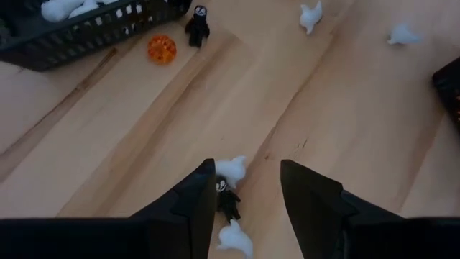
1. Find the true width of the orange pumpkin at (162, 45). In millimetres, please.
23 mm
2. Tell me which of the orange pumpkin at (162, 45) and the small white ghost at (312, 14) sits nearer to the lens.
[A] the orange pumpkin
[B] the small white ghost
[A] the orange pumpkin
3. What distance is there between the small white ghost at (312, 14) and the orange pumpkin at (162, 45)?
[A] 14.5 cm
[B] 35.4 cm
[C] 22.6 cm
[A] 14.5 cm
